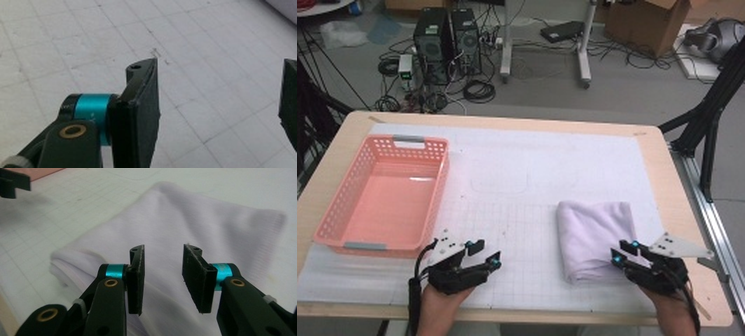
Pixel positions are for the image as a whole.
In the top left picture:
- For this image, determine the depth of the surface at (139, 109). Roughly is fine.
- 8 cm
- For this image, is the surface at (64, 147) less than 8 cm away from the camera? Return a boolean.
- True
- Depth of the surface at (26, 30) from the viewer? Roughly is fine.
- 17 cm
